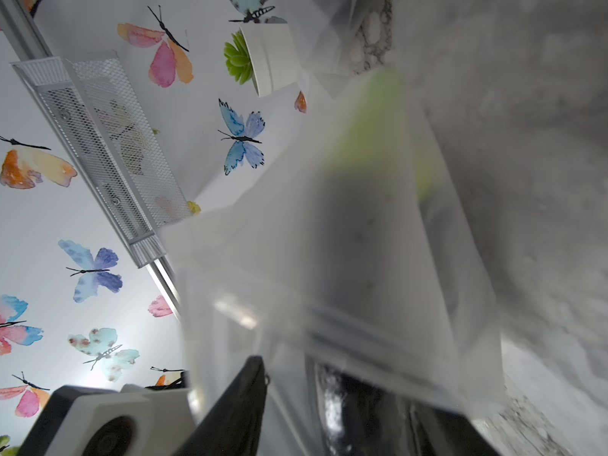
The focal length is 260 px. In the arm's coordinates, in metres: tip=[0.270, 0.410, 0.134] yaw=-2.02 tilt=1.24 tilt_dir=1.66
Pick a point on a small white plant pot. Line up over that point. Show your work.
Small white plant pot: pixel (269, 41)
Spot straight below the gripper: (577, 255)
Error right in the picture ~ -0.386 m
Error up in the picture ~ -0.049 m (measured in the arm's xy plane; from this camera angle, the point appears above the landing spot)
Picture right, in the arm's axes = (cos(yaw), sin(yaw)) = (cos(-2.02), sin(-2.02)) = (-0.434, -0.901)
Picture up, in the arm's axes = (-sin(yaw), cos(yaw)) = (0.901, -0.434)
Move = error right * picture right + error up * picture up = -0.386 * (-0.434, -0.901) + (-0.049) * (0.901, -0.434) = (0.123, 0.369) m
New position = tip + move = (0.270, 0.410) + (0.123, 0.369) = (0.393, 0.779) m
Length of the move = sqrt(0.123**2 + 0.369**2) = 0.389 m
Lined up to begin with (within 0.02 m)? 0.389 >= 0.02, so no
